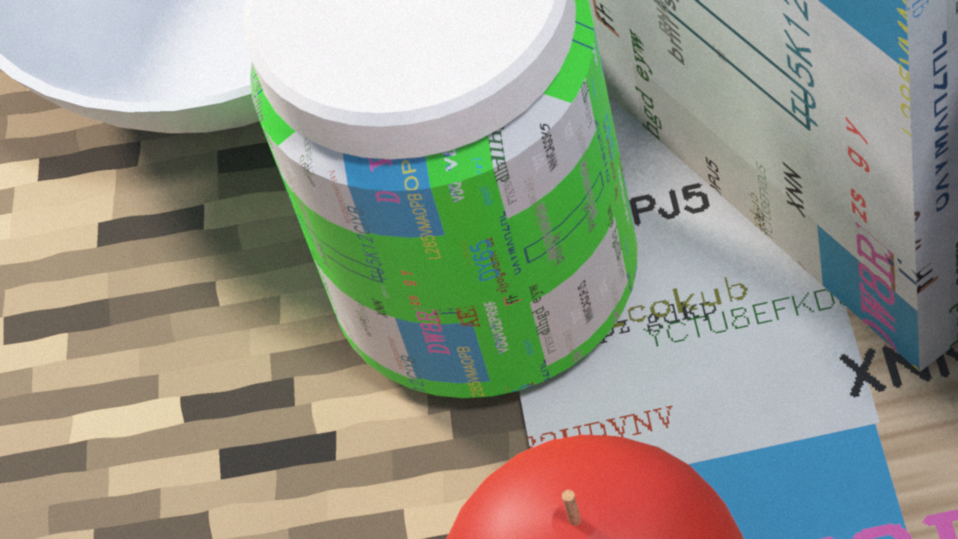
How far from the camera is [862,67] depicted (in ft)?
1.577

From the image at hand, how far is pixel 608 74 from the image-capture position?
60.7 cm

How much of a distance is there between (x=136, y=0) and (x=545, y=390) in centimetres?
18.1

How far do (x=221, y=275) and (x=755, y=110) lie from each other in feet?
0.495

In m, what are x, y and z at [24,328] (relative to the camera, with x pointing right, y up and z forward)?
(-0.117, -0.015, 0.609)

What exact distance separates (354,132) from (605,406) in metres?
0.111

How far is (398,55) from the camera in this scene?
0.493 meters

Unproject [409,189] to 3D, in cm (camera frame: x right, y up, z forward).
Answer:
(-1.5, 1.7, 49.7)

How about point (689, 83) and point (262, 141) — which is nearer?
point (689, 83)

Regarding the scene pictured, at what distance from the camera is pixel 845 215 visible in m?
0.534

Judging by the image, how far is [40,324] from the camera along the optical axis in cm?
60.9

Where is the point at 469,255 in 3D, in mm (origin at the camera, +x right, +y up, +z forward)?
(-2, 3, 517)

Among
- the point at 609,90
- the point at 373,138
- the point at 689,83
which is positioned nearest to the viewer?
the point at 373,138

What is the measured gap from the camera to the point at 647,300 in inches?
22.77

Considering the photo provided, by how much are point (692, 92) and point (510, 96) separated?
90 millimetres

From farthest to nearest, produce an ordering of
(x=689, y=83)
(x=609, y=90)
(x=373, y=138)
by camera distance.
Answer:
(x=609, y=90)
(x=689, y=83)
(x=373, y=138)

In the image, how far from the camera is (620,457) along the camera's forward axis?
48.8cm

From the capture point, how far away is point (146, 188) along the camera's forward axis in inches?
24.78

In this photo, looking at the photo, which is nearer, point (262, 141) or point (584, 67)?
point (584, 67)

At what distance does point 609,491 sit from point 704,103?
0.123m

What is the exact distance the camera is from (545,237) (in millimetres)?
523

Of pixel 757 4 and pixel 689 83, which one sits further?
pixel 689 83

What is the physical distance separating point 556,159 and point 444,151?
29 millimetres
